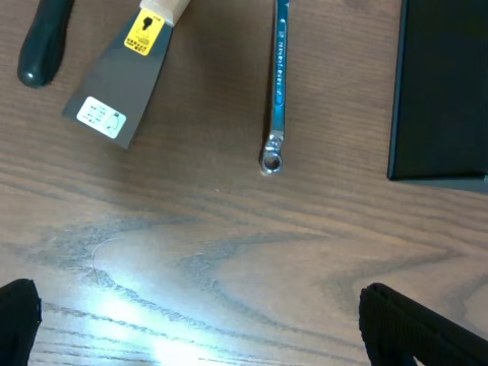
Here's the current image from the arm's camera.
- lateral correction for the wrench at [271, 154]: right 5.1 cm
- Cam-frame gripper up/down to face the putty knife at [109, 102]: up
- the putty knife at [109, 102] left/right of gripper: left
